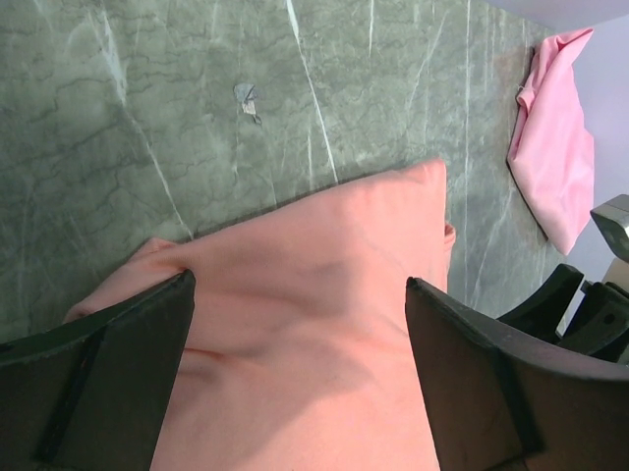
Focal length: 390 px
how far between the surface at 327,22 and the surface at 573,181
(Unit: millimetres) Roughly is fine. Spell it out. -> four hundred sixty-seven millimetres
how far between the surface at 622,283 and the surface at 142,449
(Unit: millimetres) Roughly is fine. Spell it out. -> two hundred ninety-two millimetres
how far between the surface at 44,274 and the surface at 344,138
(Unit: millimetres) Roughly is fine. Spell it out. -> one hundred sixty-six millimetres
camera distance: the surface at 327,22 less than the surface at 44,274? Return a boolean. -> false
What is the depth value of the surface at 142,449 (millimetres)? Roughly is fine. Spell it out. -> one hundred eight millimetres
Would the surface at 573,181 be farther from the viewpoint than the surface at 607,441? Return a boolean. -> true
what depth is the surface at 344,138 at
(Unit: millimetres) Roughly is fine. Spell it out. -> two hundred thirty millimetres
